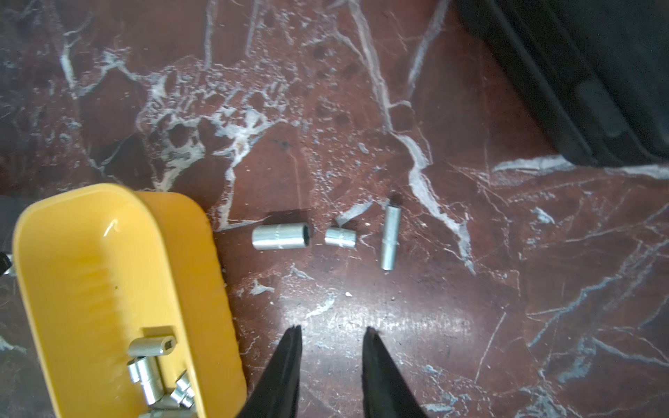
end-effector offset to the flat black case at pixel x=579, y=72 (millimetres): right 117; up 91; forward 63
the box at pixel x=91, y=271 along-axis distance ahead of gripper (millimetres): 126
the box at pixel x=91, y=271 side-to-side offset from the fingertips (millimetres): left 250
